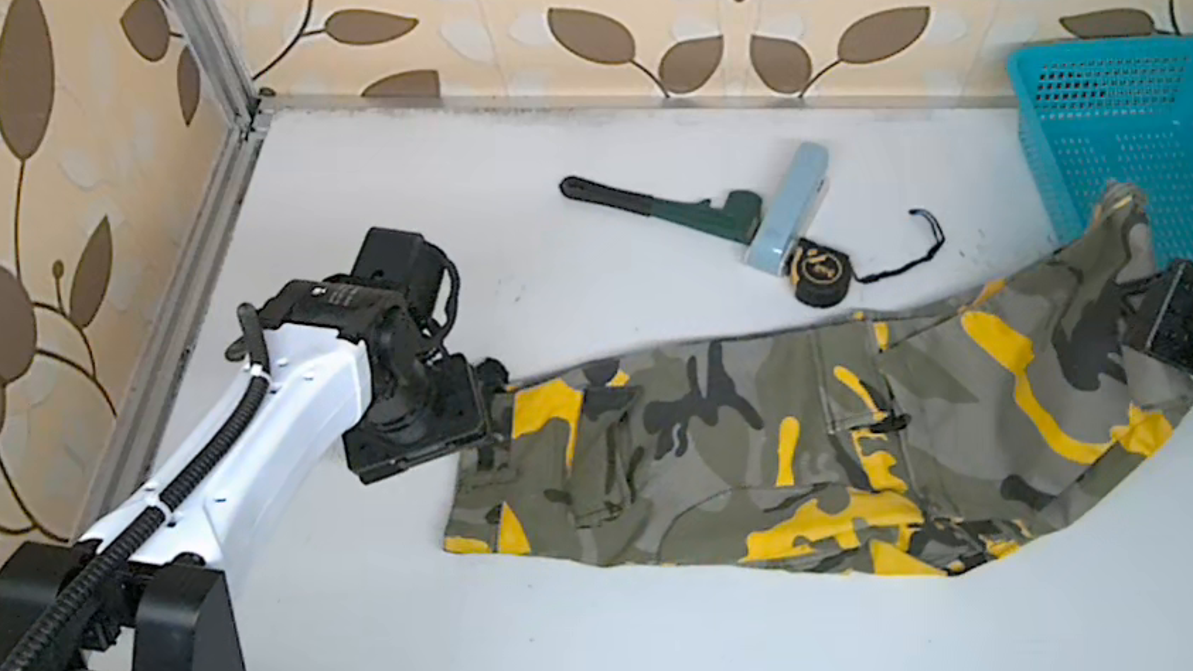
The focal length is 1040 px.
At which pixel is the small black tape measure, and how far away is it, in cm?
(818, 275), 103.9 cm
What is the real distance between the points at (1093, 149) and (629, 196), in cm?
53.1
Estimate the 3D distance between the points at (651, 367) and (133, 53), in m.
0.62
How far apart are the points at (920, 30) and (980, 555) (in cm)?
58.8
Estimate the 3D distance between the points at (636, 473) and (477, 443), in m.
0.17
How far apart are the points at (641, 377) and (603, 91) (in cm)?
42.8
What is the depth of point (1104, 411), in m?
0.81
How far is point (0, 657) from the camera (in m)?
0.43
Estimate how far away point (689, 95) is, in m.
1.27
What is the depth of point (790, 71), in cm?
123.9
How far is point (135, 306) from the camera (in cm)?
105.0
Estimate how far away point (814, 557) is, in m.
0.87
